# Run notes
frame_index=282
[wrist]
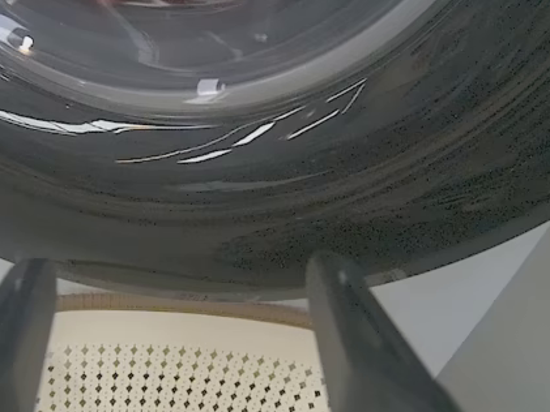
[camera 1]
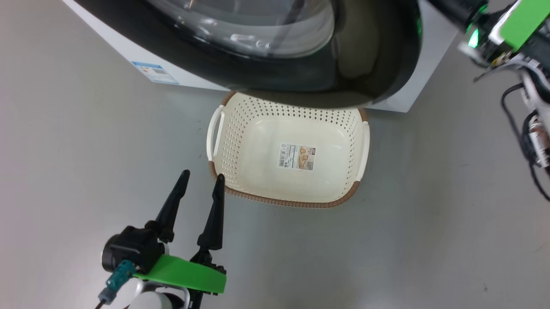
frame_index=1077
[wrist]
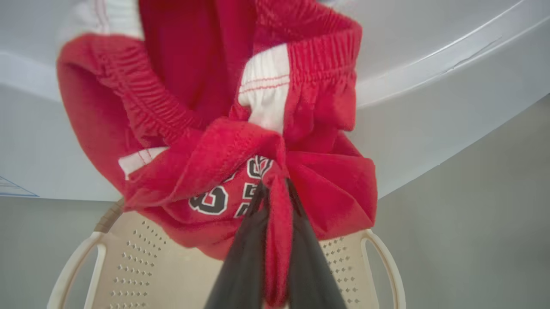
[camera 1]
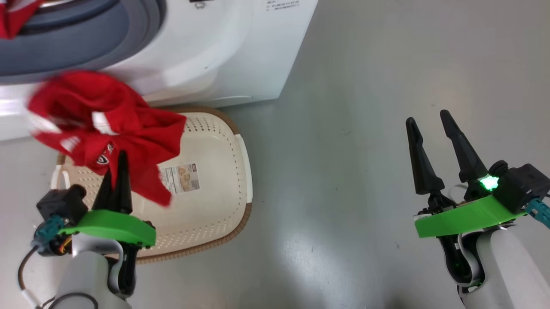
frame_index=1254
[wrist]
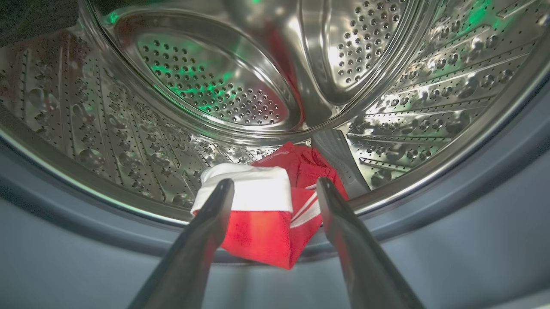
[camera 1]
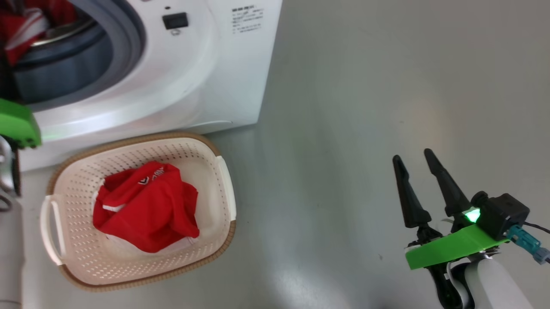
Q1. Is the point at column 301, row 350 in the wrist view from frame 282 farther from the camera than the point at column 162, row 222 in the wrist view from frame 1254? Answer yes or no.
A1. yes

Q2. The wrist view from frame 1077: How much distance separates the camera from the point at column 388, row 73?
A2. around 14.9cm

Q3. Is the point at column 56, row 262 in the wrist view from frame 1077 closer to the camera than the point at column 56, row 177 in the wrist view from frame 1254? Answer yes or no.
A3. no

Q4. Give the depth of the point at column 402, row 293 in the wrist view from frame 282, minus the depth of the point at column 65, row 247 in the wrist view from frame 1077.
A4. 20.0cm

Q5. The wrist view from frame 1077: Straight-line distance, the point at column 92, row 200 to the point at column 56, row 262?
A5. around 9.3cm

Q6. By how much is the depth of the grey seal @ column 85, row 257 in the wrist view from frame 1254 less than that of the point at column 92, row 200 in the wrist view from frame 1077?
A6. 19.7cm

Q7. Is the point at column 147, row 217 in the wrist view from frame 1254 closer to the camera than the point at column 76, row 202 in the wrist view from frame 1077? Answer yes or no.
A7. yes

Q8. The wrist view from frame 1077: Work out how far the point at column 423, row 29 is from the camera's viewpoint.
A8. around 12.6cm

